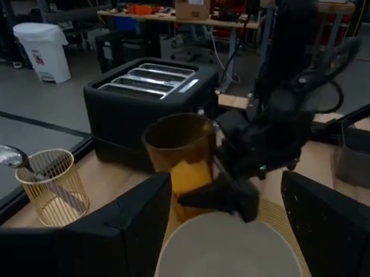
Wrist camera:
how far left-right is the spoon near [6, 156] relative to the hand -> 30.8 centimeters to the left
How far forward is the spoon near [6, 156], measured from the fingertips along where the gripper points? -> 23.6 centimeters
